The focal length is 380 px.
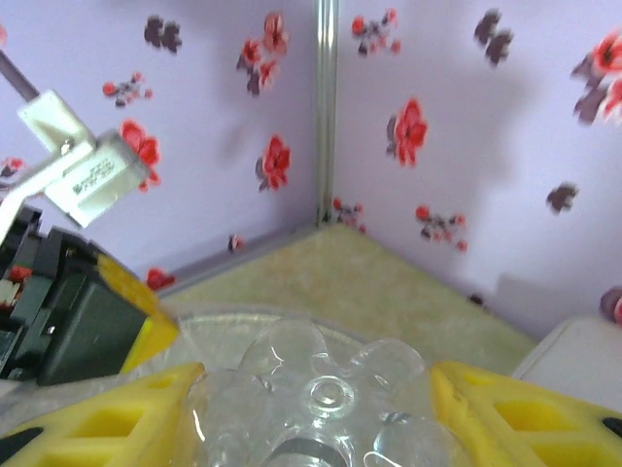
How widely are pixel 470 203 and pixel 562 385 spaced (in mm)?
296

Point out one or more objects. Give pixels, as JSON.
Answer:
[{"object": "bottle", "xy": [326, 394]}]

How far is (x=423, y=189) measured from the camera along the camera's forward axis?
678 mm

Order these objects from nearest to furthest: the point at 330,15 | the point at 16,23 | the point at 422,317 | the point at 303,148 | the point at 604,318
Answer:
the point at 16,23 → the point at 604,318 → the point at 422,317 → the point at 330,15 → the point at 303,148

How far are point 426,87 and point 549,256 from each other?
318 millimetres

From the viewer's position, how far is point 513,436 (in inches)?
2.31

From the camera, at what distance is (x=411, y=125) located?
0.65 meters

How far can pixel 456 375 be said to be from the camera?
8.1 cm

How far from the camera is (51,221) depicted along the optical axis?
570mm

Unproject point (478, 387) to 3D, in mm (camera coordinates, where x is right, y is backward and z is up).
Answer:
(33, -75, -30)

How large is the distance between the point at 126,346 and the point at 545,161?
532 mm

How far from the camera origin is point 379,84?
0.68 metres

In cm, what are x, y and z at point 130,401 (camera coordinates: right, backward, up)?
(-3.6, -7.3, -3.2)

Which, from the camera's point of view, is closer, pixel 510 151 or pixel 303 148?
pixel 510 151

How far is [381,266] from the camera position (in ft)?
2.40

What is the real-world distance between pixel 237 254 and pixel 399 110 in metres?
0.44

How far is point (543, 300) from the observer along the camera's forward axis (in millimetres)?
563
